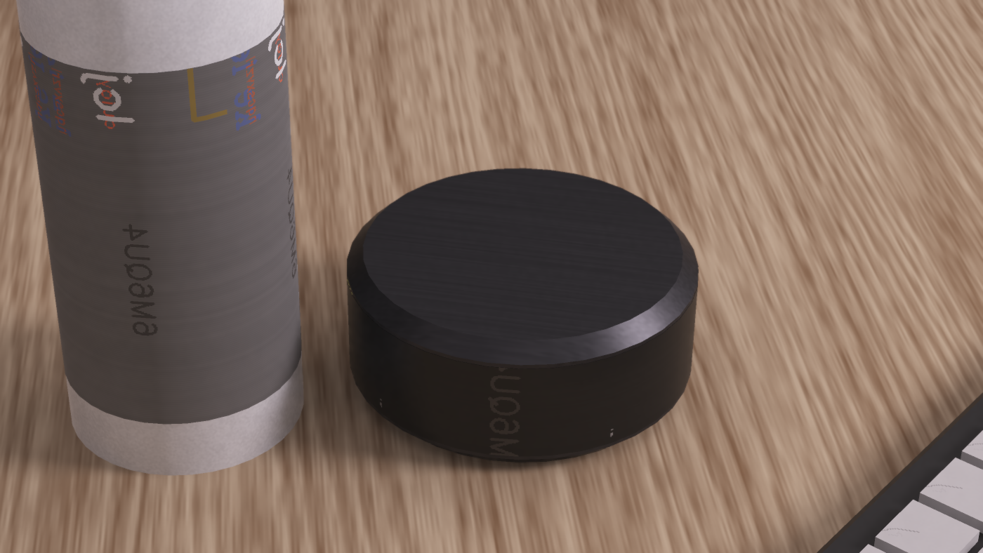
Planning a pinch grasp: is the can narrower than the 40 mm finger gap? True or false?
false
